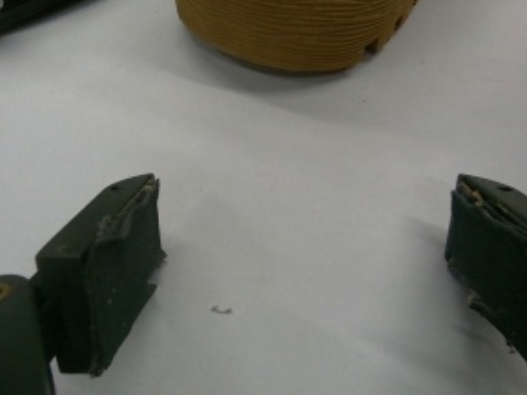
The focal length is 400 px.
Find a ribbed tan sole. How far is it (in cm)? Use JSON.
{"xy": [292, 13], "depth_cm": 11.8}
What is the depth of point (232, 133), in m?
0.128
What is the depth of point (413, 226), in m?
0.109
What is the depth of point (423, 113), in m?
0.132
